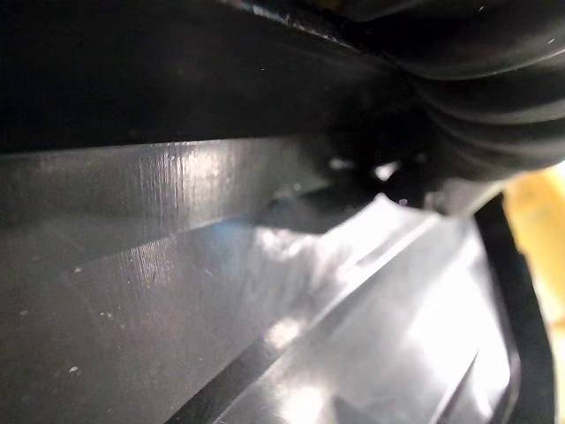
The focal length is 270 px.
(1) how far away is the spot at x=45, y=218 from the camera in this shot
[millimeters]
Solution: Approx. 57mm
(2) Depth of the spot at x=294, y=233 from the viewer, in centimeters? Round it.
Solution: Approx. 11cm
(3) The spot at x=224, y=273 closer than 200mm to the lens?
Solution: Yes
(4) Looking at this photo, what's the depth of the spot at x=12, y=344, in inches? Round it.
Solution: Approx. 2in
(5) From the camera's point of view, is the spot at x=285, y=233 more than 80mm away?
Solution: Yes
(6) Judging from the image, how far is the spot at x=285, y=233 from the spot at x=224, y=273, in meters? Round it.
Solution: Approx. 0.03m
